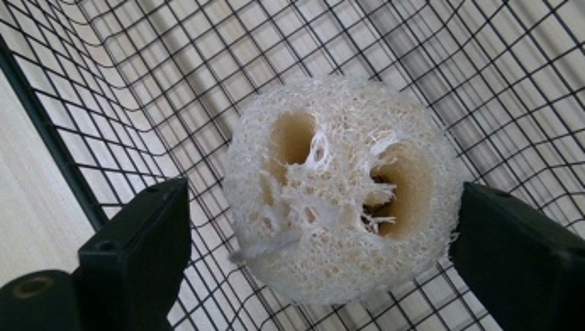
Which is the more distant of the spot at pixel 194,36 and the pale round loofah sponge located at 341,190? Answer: The spot at pixel 194,36
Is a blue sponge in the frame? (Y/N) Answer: N
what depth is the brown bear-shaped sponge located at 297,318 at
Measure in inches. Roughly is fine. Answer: No brown bear-shaped sponge in view
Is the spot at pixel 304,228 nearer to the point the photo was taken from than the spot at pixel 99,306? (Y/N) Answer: N
